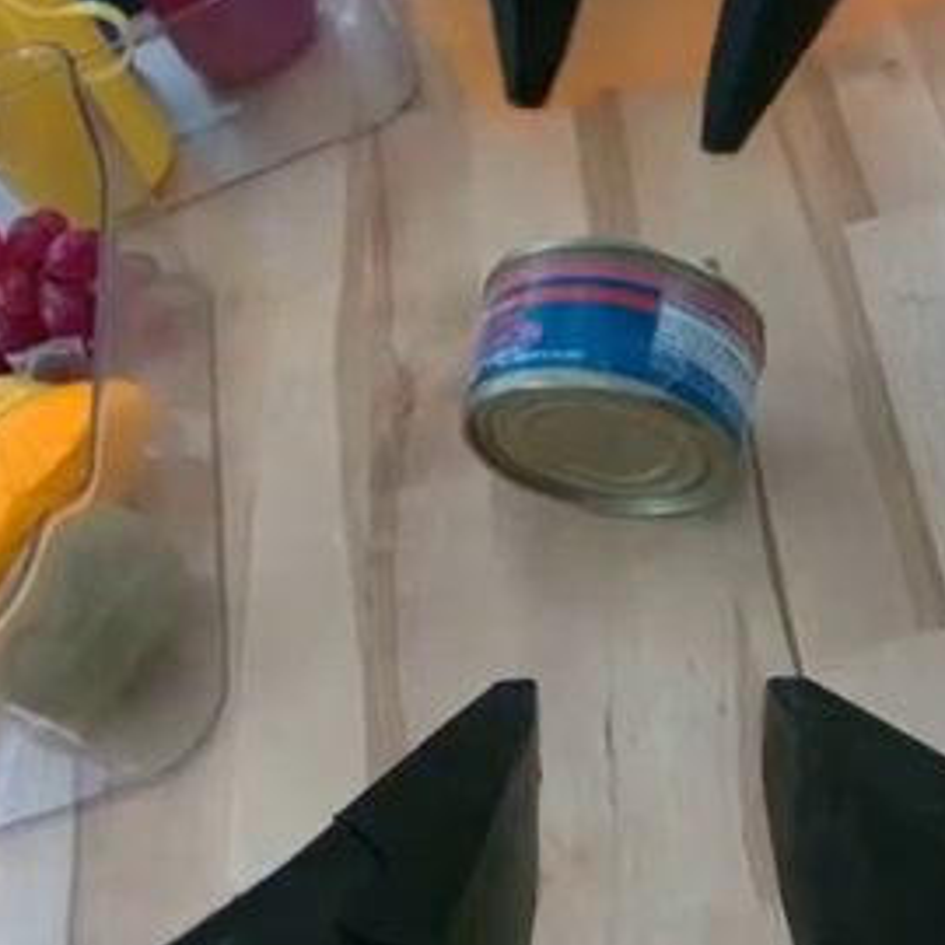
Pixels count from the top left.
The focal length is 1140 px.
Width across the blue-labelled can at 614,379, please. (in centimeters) about 7.7 cm
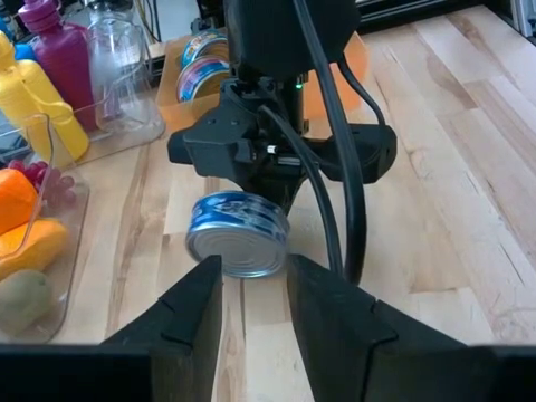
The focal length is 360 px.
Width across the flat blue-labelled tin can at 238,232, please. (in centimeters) about 7.7 cm
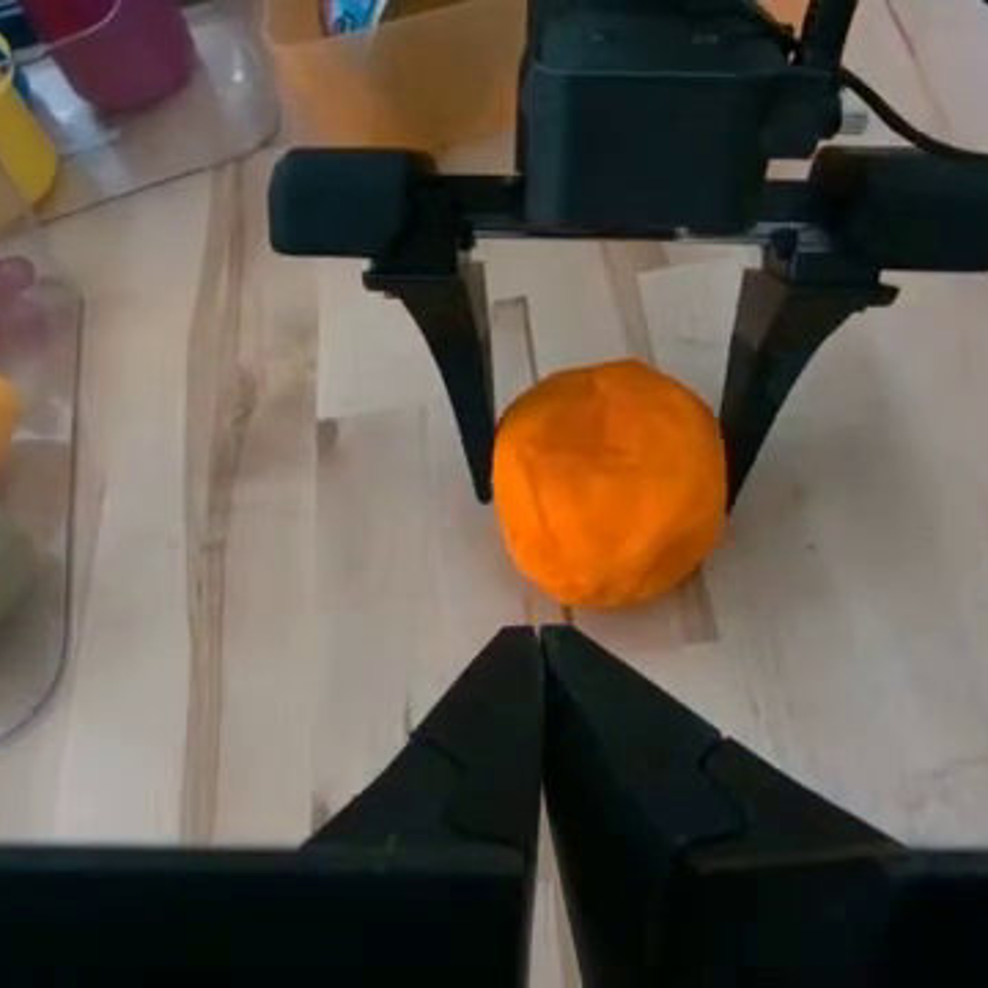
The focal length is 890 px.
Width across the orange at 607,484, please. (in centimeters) about 6.6 cm
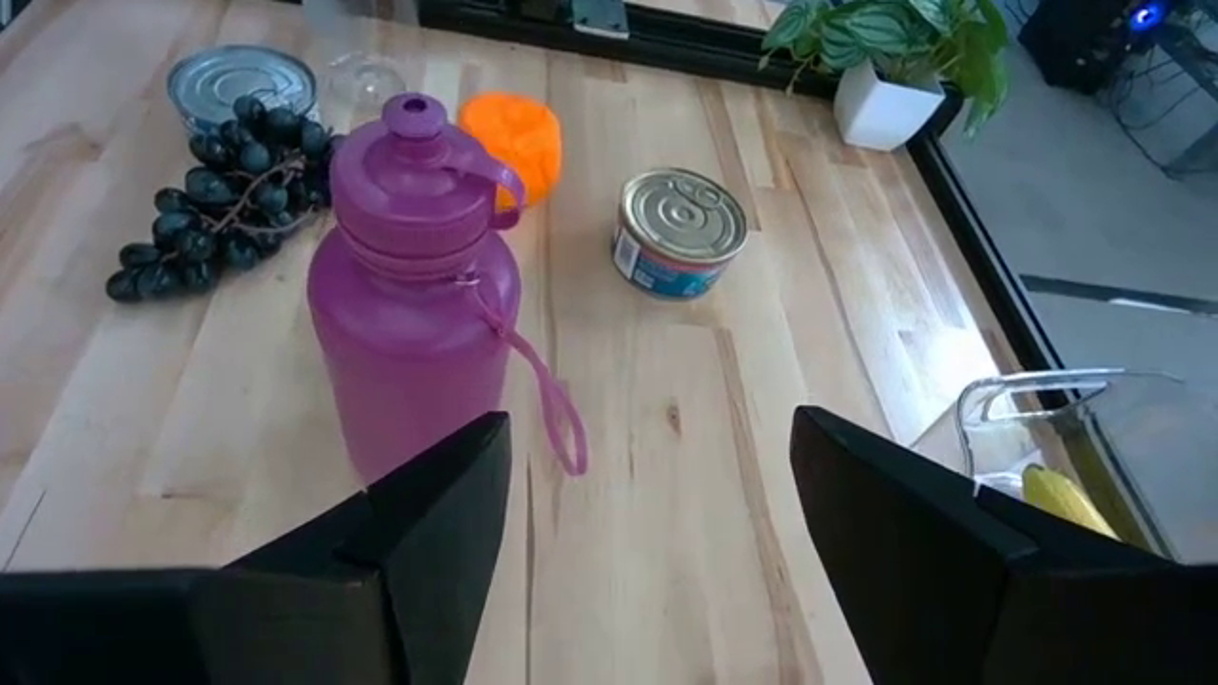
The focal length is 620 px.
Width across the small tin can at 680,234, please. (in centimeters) about 8.2 cm
